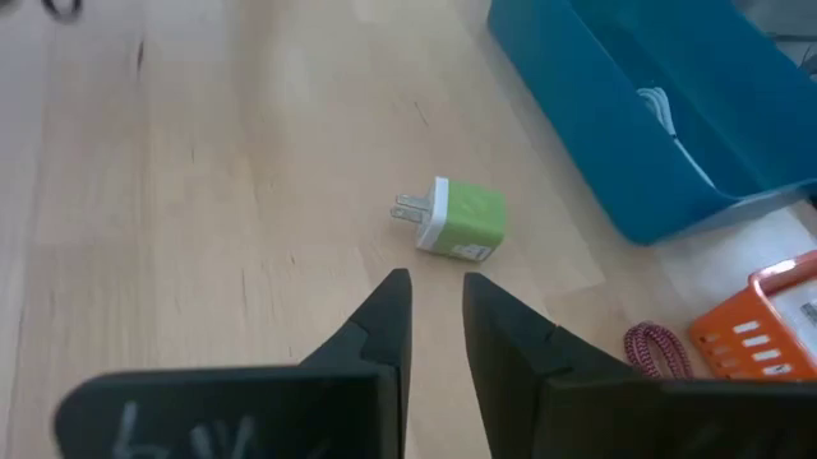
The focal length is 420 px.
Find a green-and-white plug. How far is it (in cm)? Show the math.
Location: (462, 218)
Edge pixels: (395, 204), (505, 232)
Apparent span = sqrt((505 - 395)**2 + (232 - 204)**2) = 114 px
Physical span ~ 5.8 cm
Depth = focal length * physical span / apparent span = 420 * 5.8 / 114 = 21.4 cm
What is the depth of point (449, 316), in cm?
21.0
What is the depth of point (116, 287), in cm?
17.8
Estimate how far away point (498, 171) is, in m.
0.271
